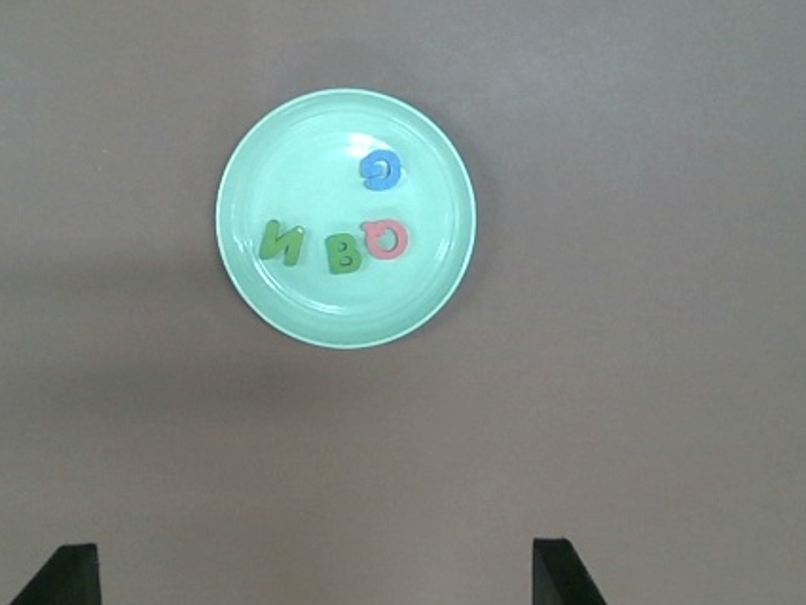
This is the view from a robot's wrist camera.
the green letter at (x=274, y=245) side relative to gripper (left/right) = left
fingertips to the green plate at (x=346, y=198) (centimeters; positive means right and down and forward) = [0.0, -8.1, 42.6]
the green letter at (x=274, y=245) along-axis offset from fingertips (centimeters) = 42.6
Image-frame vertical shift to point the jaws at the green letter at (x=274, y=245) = up
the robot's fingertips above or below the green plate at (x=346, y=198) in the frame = below
